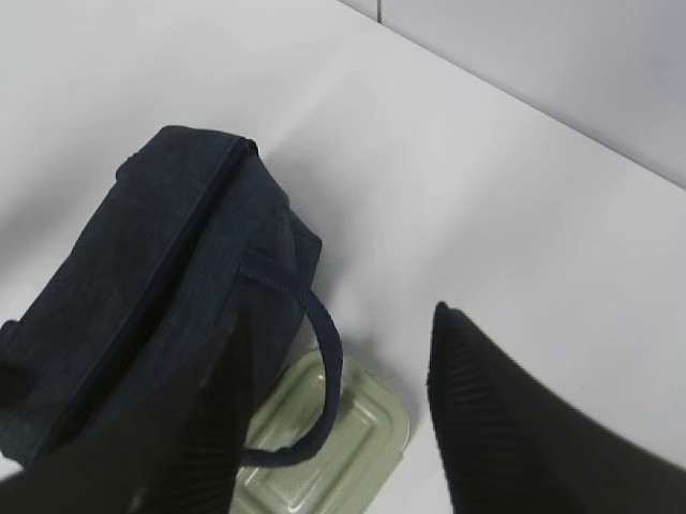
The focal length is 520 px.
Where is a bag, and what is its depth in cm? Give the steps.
Location: (194, 240)
Edges: (39, 296), (313, 296)
Size in pixels = 313 - 39 = 274 px
Actual size ≈ 15.8 cm
Depth = focal length · actual size / size in pixels = 520 · 15.8 / 274 = 30.0 cm
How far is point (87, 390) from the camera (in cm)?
30.3
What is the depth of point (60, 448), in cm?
29.9
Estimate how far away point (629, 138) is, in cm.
47.5
